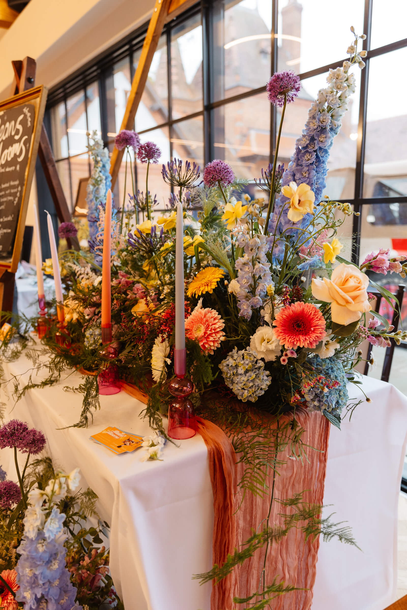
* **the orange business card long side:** 8.1 cm
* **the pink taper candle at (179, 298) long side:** 26.0 cm
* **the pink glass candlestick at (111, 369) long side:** 13.8 cm
